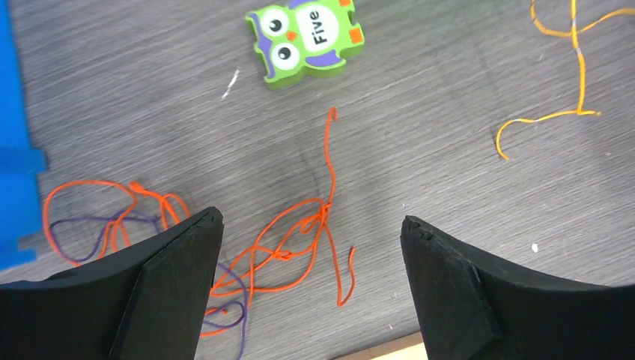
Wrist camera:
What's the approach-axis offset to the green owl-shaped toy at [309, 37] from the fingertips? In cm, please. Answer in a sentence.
The gripper's remaining advance to be level with the green owl-shaped toy at [309, 37] is 12.1cm.

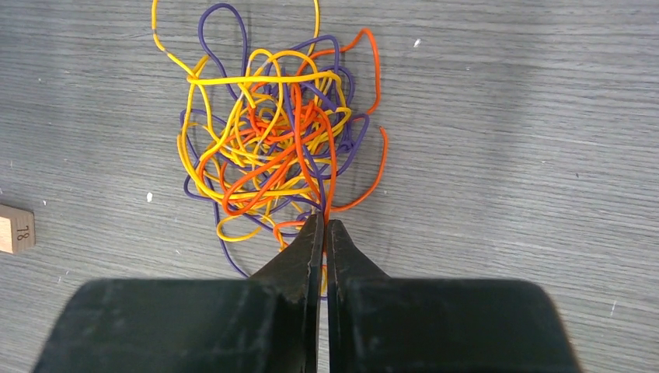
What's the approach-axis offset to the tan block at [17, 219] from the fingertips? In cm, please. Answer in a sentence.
The gripper's remaining advance to be level with the tan block at [17, 219] is 3.8cm.

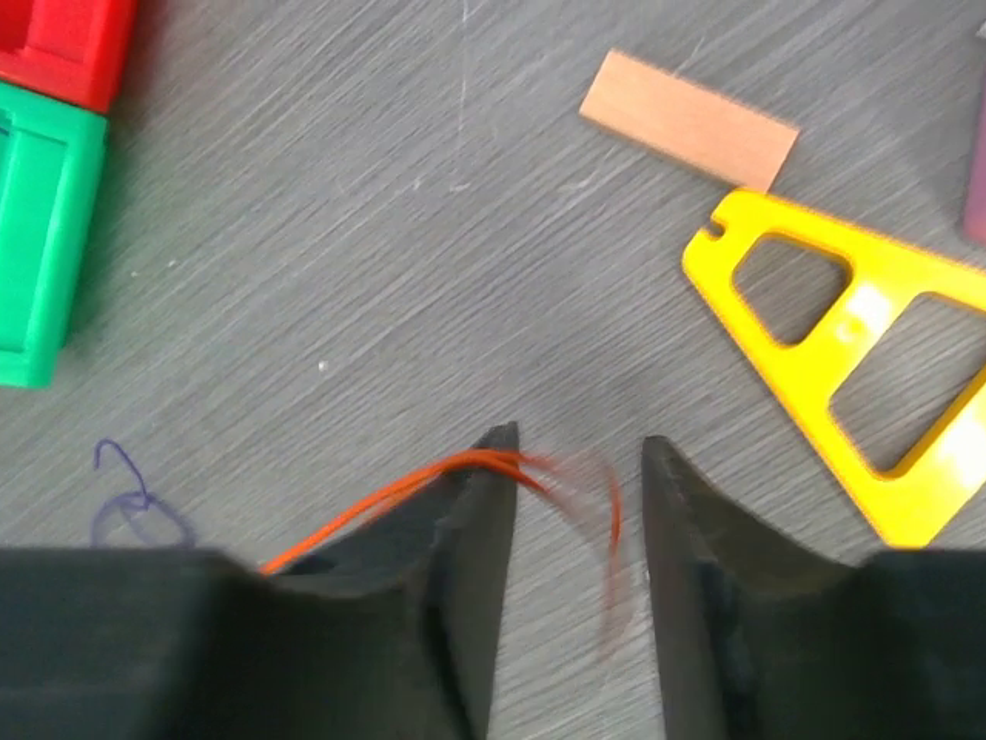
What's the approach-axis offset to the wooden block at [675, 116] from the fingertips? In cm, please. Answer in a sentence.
The gripper's remaining advance to be level with the wooden block at [675, 116] is 13.8cm.

